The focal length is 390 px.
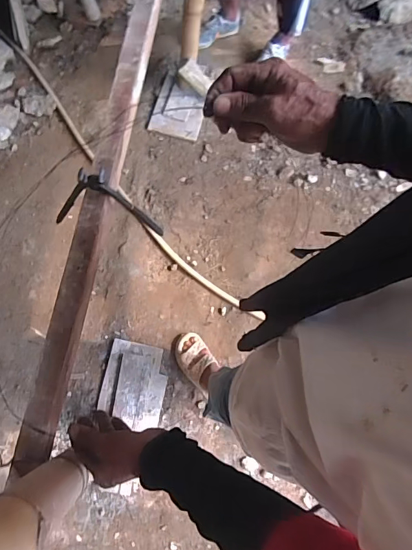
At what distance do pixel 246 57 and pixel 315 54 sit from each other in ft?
1.081

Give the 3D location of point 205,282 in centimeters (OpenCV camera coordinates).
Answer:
(-1.9, 3.1, 154.9)

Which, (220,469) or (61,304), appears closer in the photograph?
(220,469)

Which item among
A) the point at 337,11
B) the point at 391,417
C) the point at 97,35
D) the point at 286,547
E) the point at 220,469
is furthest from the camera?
the point at 337,11

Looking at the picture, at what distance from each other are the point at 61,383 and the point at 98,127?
1484 mm

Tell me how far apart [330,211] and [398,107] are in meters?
1.298

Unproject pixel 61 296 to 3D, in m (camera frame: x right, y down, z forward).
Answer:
(-0.217, 0.032, 0.555)

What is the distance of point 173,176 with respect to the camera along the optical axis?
165.4 centimetres

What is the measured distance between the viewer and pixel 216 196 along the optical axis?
5.427 feet

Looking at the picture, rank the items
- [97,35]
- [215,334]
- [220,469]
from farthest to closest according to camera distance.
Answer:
[97,35] → [215,334] → [220,469]

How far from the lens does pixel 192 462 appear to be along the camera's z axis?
0.451 m

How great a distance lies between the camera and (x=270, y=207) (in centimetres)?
165.9

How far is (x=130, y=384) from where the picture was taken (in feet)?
4.318

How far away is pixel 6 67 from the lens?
6.238ft

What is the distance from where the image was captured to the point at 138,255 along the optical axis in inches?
60.64

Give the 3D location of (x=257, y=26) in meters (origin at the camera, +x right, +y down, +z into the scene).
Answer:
(0.235, -1.257, 2.099)

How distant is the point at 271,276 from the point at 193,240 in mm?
333

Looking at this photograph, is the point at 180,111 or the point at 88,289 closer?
the point at 88,289

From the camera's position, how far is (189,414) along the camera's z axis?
1366 millimetres

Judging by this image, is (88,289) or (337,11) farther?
(337,11)

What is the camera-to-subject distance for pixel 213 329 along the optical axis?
1.482 metres

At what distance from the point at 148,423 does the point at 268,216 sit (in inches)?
36.39

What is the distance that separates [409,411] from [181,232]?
4.656 feet
